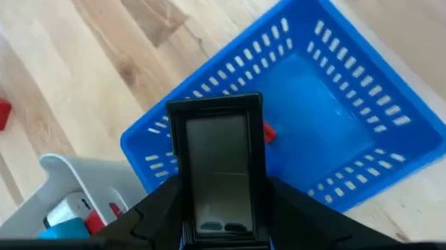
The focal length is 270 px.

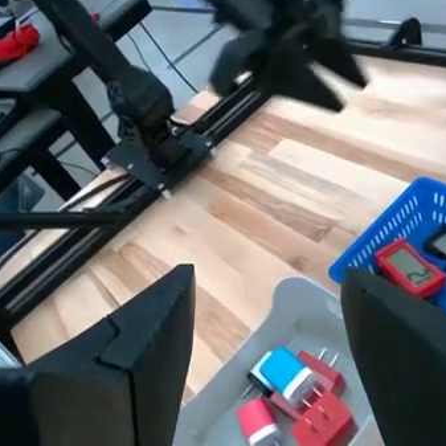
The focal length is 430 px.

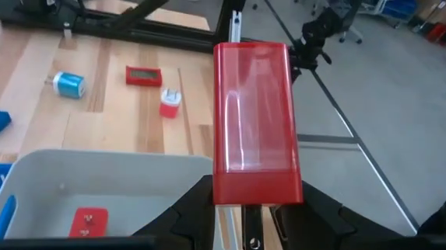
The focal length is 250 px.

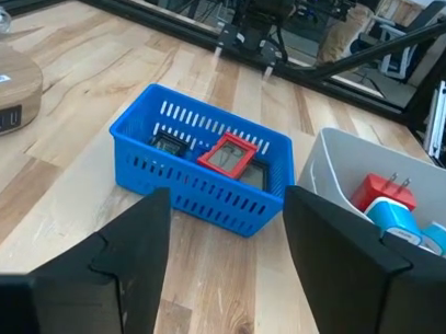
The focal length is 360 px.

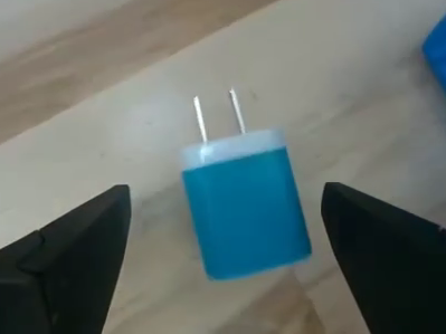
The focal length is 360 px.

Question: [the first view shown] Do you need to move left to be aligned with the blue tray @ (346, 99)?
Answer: nope

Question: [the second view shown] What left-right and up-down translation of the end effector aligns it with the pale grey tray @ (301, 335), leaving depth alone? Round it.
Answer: 6cm right, 22cm down

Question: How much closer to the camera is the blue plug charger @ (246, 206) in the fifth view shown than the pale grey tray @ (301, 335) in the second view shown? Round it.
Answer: 34cm

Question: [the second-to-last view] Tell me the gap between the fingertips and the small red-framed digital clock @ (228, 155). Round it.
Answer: approximately 21cm

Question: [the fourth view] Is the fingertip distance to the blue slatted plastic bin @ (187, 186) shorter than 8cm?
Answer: nope

